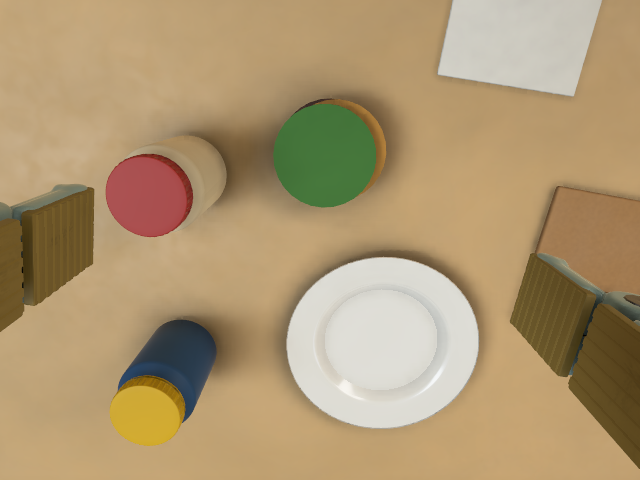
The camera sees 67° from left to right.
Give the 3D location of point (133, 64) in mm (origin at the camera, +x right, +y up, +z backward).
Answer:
(-189, 178, -490)

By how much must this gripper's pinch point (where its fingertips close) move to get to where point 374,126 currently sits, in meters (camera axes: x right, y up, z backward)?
(0.056, 0.117, -0.269)

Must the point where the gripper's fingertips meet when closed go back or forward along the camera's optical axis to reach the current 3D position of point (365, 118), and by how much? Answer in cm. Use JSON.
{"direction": "forward", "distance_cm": 26.7}

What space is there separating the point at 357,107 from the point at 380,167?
0.062 m

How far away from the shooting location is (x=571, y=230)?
520 millimetres

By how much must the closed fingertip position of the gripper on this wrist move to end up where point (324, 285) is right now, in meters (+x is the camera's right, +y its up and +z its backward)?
(0.008, -0.043, -0.335)

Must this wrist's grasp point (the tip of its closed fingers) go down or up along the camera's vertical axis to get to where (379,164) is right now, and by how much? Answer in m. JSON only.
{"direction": "up", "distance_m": 0.082}

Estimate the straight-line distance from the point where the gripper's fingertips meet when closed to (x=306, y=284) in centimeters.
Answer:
35.8

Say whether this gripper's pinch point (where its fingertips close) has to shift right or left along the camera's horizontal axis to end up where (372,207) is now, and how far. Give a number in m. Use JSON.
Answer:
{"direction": "right", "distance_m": 0.060}

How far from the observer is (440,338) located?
0.562 meters

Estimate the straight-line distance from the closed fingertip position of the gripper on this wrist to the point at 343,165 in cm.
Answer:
28.3

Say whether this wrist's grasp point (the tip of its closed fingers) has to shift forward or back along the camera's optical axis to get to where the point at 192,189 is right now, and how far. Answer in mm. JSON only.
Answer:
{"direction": "forward", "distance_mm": 211}

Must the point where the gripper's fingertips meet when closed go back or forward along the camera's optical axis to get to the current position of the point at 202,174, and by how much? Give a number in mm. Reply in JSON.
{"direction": "forward", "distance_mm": 228}

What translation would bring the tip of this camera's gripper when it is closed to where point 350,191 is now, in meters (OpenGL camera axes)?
(0.033, 0.055, -0.278)

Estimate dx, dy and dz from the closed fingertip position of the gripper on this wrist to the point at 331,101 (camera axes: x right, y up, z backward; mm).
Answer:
(14, 140, -263)

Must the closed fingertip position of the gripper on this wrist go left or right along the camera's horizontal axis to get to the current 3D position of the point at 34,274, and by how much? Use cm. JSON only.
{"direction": "left", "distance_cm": 8.9}

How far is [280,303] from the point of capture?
56.3cm

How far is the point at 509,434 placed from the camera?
60.7cm
